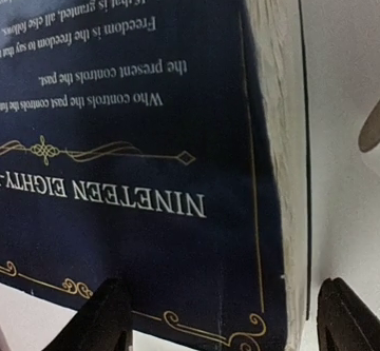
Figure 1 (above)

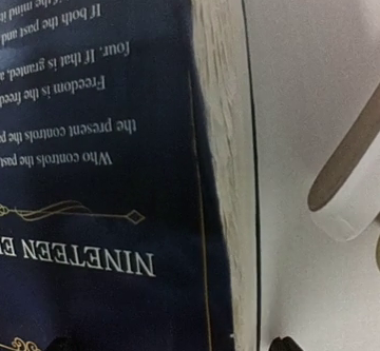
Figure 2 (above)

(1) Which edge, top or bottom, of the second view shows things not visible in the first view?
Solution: top
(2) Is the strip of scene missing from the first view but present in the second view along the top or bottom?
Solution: top
